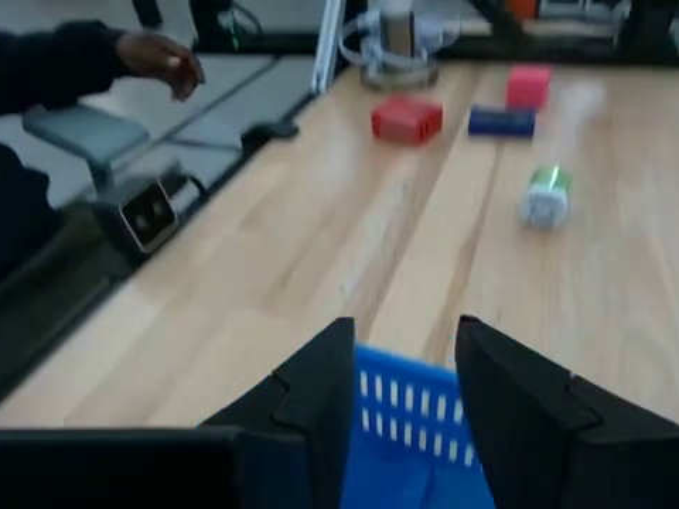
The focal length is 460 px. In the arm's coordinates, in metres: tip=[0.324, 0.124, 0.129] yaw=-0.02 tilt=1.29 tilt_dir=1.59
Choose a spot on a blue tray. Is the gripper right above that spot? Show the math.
Blue tray: pixel (412, 468)
Going straight down, the gripper lands: below the image
Offset right in the image ≈ -0.001 m
Offset up in the image ≈ 0.032 m
Image right, in the arm's axes = (cos(yaw), sin(yaw)) = (cos(-0.02), sin(-0.02)) = (1.000, -0.020)
Image up, in the arm's axes = (-sin(yaw), cos(yaw)) = (0.020, 1.000)
Move = offset right * image right + offset up * image up = -0.001 * (1.000, -0.020) + 0.032 * (0.020, 1.000) = (0.000, 0.032) m
New position = tip + move = (0.324, 0.124) + (0.000, 0.032) = (0.324, 0.156) m
Distance to move = sqrt(0.000^2 + 0.032^2) = 0.032 m
Lined up (within 0.02 m)? 0.032 >= 0.02, so no
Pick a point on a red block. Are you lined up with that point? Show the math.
Red block: pixel (406, 119)
Going straight down, the gripper lands: below the image
Offset right in the image ≈ 0.023 m
Offset up in the image ≈ 0.345 m
Image right, in the arm's axes = (cos(yaw), sin(yaw)) = (cos(-0.02), sin(-0.02)) = (1.000, -0.020)
Image up, in the arm's axes = (-sin(yaw), cos(yaw)) = (0.020, 1.000)
Move = offset right * image right + offset up * image up = 0.023 * (1.000, -0.020) + 0.345 * (0.020, 1.000) = (0.030, 0.345) m
New position = tip + move = (0.324, 0.124) + (0.030, 0.345) = (0.354, 0.469) m
Distance to move = sqrt(0.030^2 + 0.345^2) = 0.346 m
Lined up (within 0.02 m)? 0.346 >= 0.02, so no
